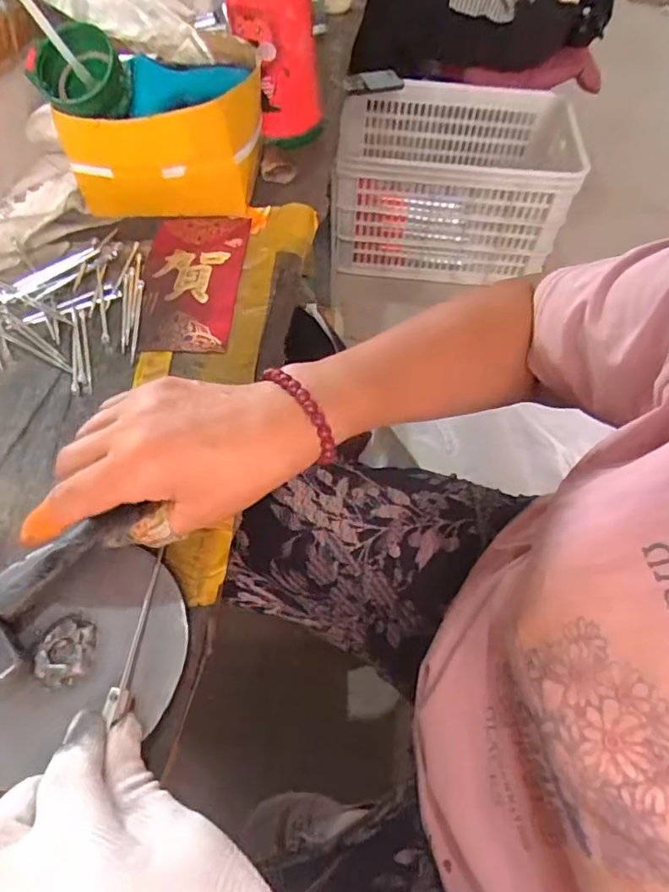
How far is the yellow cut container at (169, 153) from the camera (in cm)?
49.1
